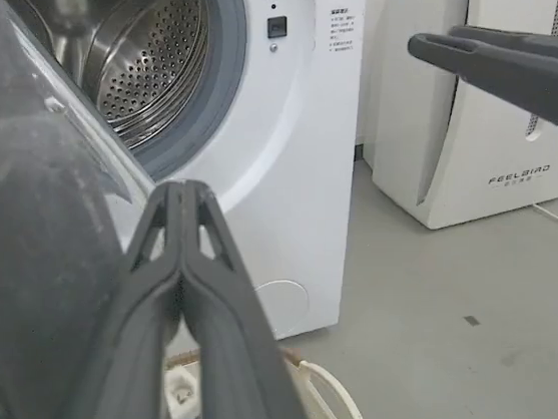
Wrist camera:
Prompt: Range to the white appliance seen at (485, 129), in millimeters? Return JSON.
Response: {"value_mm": 925}

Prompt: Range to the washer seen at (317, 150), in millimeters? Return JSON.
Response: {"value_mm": 606}

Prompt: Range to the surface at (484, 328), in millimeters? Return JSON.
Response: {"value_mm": 828}

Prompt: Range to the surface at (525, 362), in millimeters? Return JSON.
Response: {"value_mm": 775}

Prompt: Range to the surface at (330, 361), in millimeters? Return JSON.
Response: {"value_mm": 763}

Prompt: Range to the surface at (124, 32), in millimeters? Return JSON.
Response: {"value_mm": 806}

